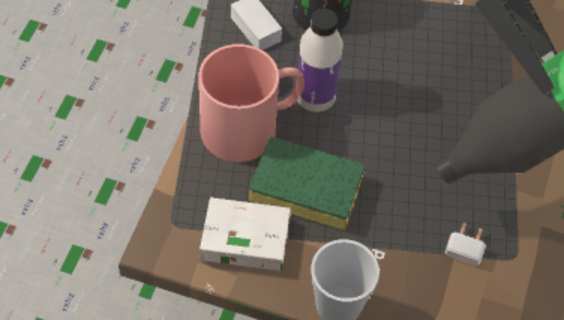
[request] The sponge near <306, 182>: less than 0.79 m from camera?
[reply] No.
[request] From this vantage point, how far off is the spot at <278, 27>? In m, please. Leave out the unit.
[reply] 1.39
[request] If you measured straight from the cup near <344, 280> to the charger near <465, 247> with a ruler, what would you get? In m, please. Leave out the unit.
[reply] 0.14
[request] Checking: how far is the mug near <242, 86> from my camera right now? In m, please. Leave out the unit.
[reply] 1.33
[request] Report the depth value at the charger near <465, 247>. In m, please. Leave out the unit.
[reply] 1.25
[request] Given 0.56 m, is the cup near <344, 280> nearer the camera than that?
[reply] No.
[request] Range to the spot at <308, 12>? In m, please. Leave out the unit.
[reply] 1.39
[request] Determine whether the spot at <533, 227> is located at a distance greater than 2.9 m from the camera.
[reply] No.
